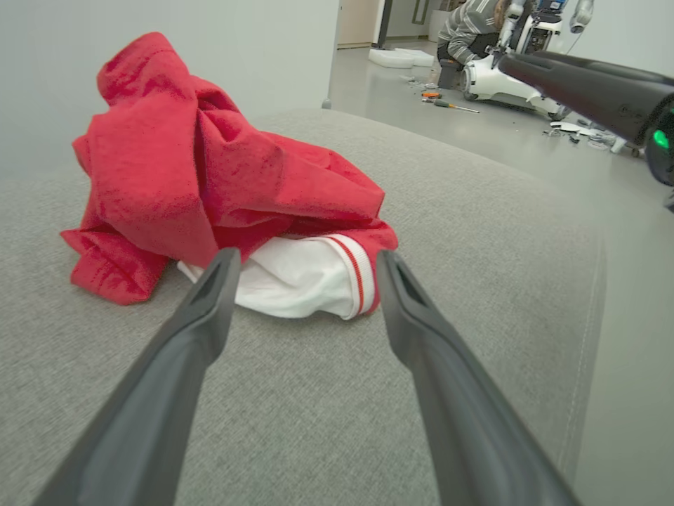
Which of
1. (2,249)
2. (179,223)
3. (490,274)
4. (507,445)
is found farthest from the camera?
(490,274)

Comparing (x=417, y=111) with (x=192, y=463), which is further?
(x=417, y=111)

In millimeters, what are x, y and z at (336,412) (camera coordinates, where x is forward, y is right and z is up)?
(170, 0, -78)

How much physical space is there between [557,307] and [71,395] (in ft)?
1.072

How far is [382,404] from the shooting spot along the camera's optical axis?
18.1cm

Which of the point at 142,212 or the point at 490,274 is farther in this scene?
the point at 490,274

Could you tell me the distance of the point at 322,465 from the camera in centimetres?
15.2

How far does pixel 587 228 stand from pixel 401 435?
34.3 centimetres

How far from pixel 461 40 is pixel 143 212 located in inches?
118.45

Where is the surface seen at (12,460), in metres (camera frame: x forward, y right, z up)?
(0.119, -0.128, -0.083)

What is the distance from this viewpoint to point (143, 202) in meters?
0.148

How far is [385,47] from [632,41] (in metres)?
2.220

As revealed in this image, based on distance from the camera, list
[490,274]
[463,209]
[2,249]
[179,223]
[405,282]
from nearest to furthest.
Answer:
1. [405,282]
2. [179,223]
3. [2,249]
4. [490,274]
5. [463,209]

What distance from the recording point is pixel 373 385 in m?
0.186

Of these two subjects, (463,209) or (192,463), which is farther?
(463,209)

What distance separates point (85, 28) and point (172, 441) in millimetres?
713

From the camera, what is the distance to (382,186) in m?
0.361

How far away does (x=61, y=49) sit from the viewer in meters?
0.486

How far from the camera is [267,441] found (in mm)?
152

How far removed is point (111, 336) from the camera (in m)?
0.168

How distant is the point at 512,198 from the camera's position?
0.406 meters

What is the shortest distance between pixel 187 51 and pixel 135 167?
0.676 metres

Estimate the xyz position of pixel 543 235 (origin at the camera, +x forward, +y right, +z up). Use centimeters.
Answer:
(35.7, 20.0, 1.7)
